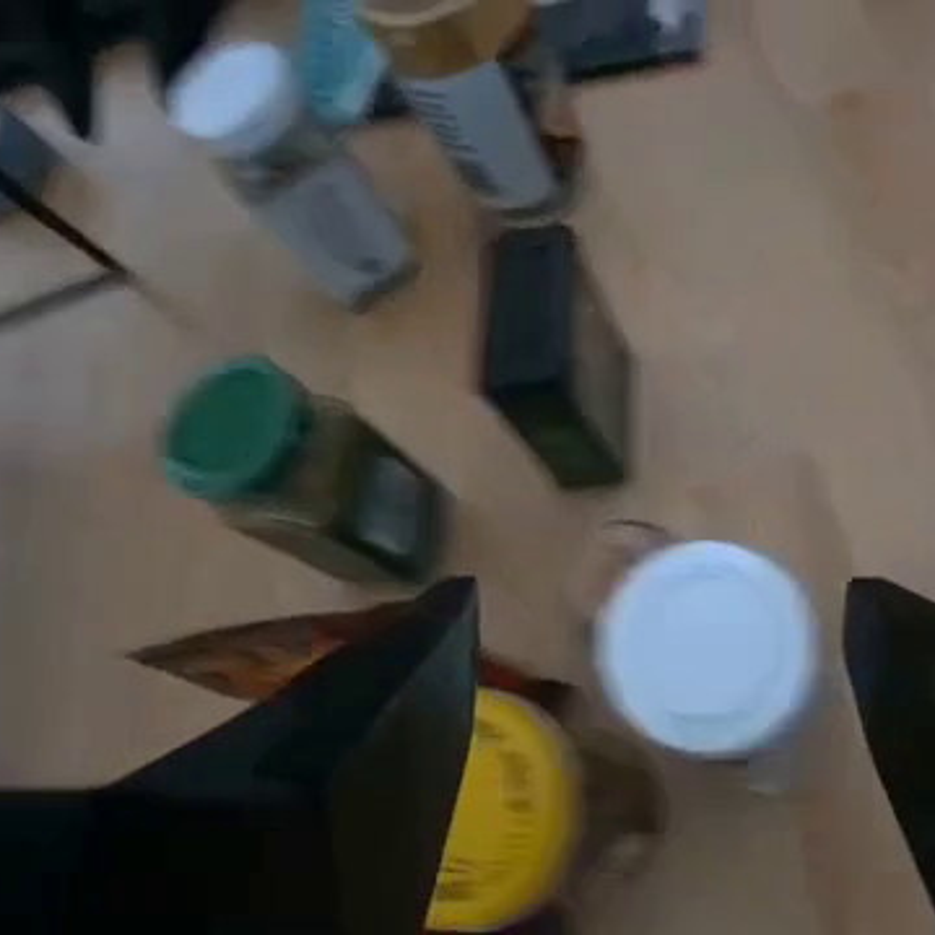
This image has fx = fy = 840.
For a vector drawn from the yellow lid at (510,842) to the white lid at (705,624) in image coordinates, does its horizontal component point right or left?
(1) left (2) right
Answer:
(2)
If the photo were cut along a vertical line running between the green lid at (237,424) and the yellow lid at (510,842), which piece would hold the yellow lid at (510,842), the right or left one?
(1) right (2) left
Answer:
(1)
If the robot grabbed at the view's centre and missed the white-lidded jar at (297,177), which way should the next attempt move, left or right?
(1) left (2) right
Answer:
(1)
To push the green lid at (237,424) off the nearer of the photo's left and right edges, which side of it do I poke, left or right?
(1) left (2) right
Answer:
(2)
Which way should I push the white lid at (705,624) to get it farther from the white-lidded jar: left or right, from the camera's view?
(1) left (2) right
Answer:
(2)
